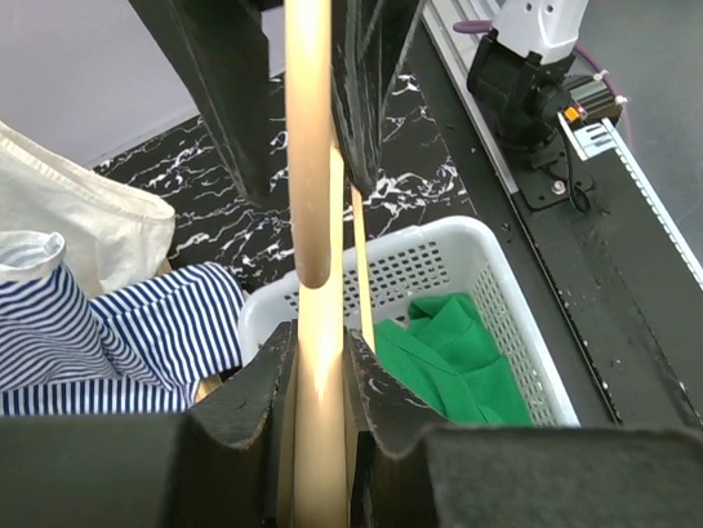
Point (x=293, y=434) and point (x=84, y=258): distance (inches)?
Answer: 19.6
Point (x=329, y=496) further away than point (x=34, y=221)? Answer yes or no.
Answer: No
Which is closer: point (x=293, y=434), point (x=488, y=318)?
Answer: point (x=293, y=434)
Depth reading at point (x=97, y=92) (inches)?
Answer: 29.0
